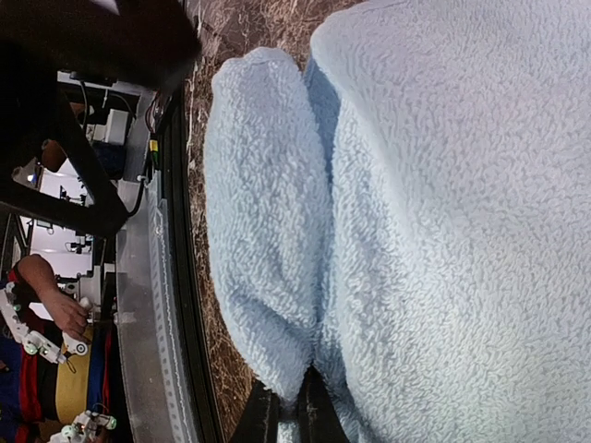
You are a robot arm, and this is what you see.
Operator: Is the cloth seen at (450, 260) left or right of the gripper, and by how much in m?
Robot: Roughly 0.033 meters to the right for the cloth seen at (450, 260).
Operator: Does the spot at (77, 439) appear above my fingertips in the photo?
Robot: No.
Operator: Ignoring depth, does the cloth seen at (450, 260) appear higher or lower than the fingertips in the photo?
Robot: The cloth seen at (450, 260) is higher in the photo.
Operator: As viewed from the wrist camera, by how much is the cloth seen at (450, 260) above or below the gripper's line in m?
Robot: Should be 0.055 meters up.
